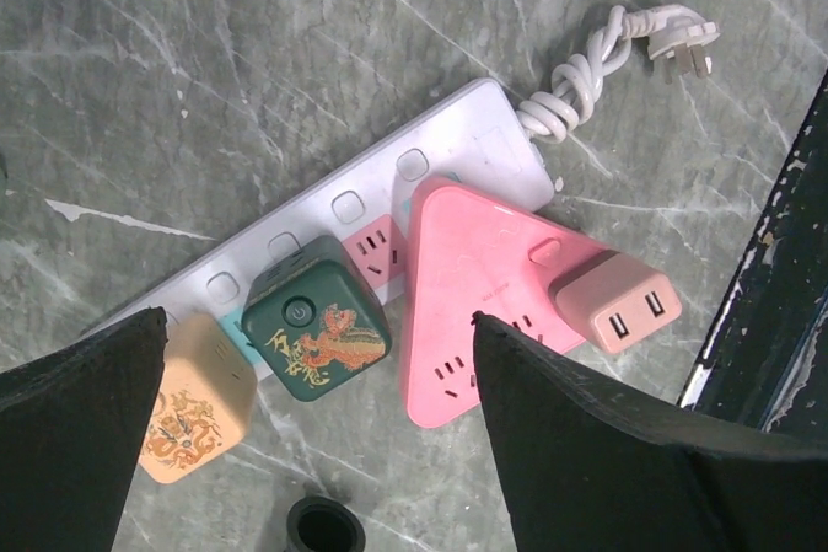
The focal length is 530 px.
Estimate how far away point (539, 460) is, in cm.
10.0
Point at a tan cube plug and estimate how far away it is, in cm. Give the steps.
Pixel: (208, 386)
Endpoints: (186, 474), (220, 328)
Size in the image = √((220 − 186)² + (474 − 328)²) = 150 px
True size ≈ 7.6 cm
Distance from the camera = focal length × true size ÷ size in the image = 530 × 7.6 ÷ 150 = 26.9 cm
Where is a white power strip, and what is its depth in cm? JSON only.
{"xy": [464, 143], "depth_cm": 28.6}
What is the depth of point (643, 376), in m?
0.359
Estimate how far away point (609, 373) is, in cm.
35.7
